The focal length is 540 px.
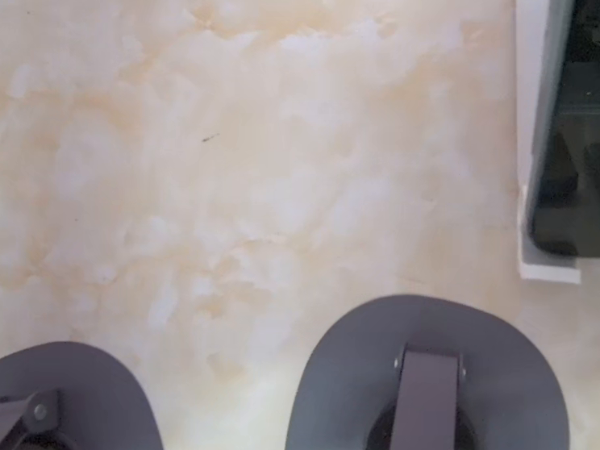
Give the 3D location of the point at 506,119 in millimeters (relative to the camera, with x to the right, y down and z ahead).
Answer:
(65, -31, 161)

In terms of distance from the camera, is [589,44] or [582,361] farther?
[582,361]

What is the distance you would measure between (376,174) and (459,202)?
28 millimetres

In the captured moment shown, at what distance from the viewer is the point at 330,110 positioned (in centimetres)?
17.9

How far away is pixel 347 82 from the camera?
7.00 inches

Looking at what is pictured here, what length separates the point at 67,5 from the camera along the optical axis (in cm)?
21.2

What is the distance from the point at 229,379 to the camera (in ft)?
0.591

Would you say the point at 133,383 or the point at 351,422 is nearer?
the point at 351,422

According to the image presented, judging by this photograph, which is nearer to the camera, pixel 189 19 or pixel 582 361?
pixel 582 361

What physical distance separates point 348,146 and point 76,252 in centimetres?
9.6

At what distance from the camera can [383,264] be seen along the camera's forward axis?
16.9 centimetres

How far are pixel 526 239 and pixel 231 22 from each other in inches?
4.75

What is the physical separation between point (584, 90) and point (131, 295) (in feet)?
0.496

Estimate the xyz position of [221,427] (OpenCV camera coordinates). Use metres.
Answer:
(-0.022, 0.058, 0.179)

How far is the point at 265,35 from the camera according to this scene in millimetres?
188

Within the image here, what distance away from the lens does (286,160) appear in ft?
0.596

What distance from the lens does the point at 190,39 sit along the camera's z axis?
0.644ft

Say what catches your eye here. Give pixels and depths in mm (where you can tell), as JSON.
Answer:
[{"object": "grey stand", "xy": [334, 400], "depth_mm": 169}, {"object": "white stand", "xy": [531, 49]}]
